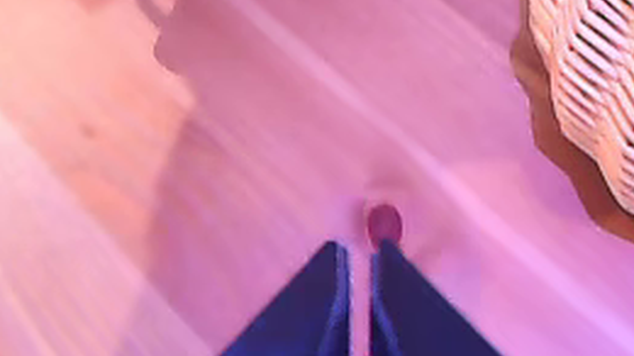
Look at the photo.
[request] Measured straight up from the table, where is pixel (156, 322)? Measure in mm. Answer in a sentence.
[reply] Pixel (156, 322) is 0 millimetres above the table.
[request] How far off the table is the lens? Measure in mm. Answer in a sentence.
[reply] The lens's height over the table is 320 millimetres.
